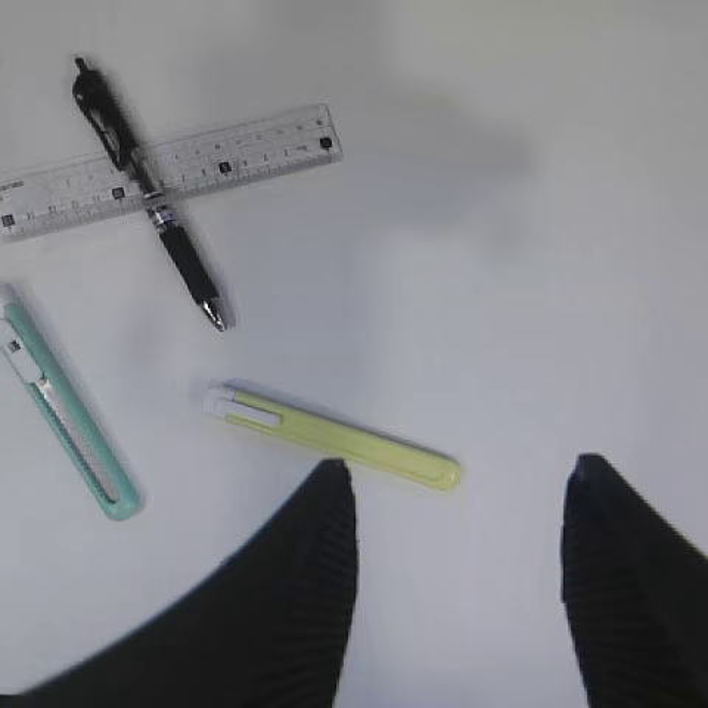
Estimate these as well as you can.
[INFO] the black retractable pen seen at (x=95, y=99) lateral offset (inches; count right as positive): -6.5
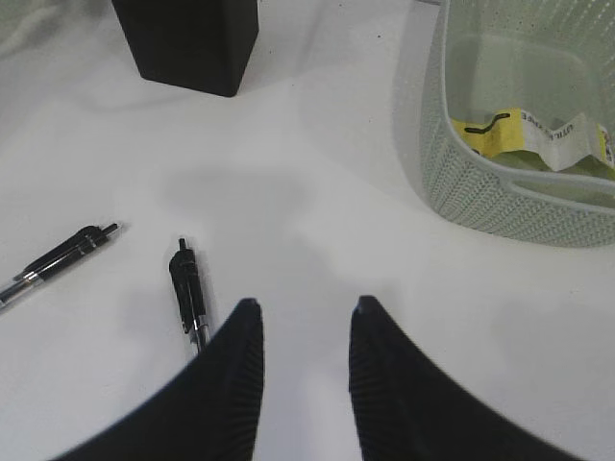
[INFO] the basket seen at (x=539, y=57) lateral offset (inches; use signs: + is right): 7.5
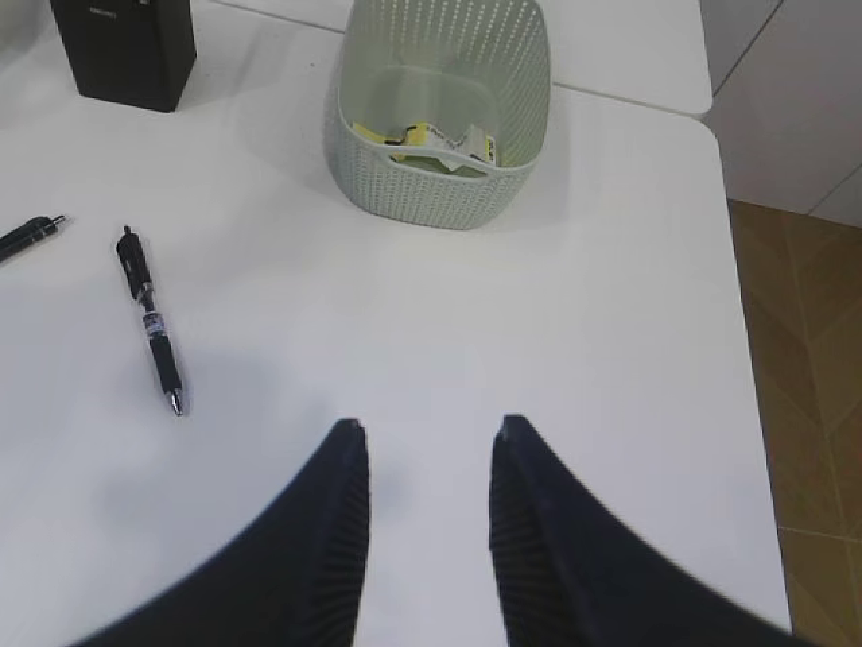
[INFO] the pen seen at (x=129, y=250) lateral offset (inches; count right as positive): -7.8
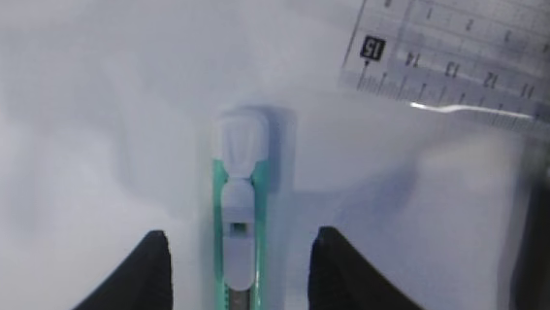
[INFO] the black retractable pen seen at (x=533, y=280) lateral offset (inches; positive means right): 3.3
